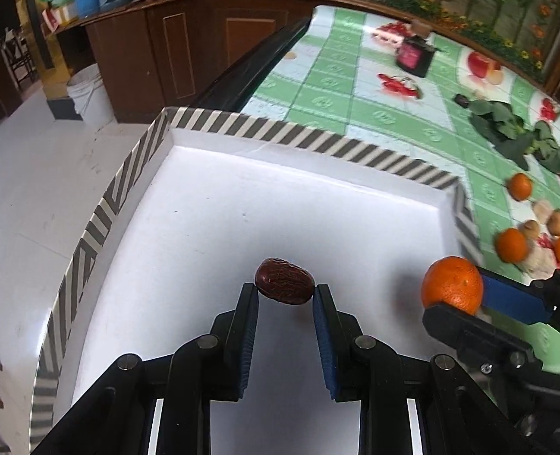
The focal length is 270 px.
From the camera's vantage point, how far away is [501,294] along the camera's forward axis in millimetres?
97

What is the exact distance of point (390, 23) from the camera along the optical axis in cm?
36.1

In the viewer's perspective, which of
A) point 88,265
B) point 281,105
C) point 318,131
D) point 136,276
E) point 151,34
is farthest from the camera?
point 151,34

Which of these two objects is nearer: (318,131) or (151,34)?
(318,131)

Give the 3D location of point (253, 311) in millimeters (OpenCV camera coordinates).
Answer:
(-11, 35, 108)

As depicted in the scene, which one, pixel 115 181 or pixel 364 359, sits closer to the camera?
pixel 364 359

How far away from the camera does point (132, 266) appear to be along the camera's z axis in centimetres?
14.2

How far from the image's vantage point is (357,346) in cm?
7.6

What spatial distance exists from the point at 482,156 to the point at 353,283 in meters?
0.248

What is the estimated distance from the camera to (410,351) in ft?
0.439

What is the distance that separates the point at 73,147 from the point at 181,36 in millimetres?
1001

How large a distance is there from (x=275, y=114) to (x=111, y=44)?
1339 mm

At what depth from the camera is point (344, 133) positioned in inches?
9.26

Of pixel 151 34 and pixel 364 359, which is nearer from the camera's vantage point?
pixel 364 359

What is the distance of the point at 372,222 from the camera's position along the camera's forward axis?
17.7 cm

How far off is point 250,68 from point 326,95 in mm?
99

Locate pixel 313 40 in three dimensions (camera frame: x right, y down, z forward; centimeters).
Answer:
(5.6, -31.9, 37.0)

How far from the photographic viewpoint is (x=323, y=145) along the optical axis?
0.568 ft

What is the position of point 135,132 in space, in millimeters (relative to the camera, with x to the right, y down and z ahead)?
(-860, -567, 1345)

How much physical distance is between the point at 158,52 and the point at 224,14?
1.187ft

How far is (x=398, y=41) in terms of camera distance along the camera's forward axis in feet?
1.209

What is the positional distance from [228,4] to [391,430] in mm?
1353

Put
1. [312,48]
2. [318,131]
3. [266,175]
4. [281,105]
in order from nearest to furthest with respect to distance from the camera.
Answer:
[318,131] < [266,175] < [281,105] < [312,48]
